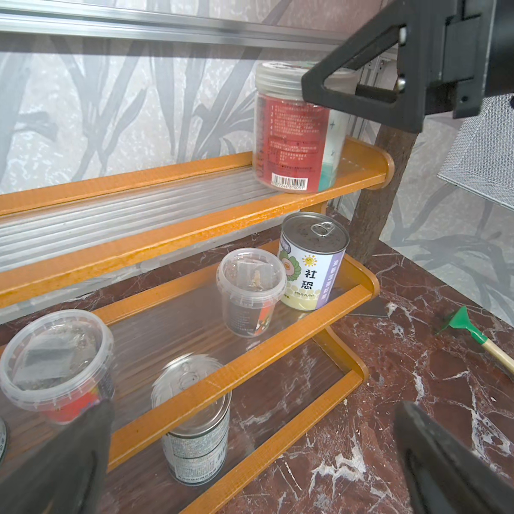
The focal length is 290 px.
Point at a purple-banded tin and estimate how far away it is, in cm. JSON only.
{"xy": [313, 236], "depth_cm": 31.7}
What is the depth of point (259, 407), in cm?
40.7
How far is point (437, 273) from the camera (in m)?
0.74
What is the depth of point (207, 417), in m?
0.26
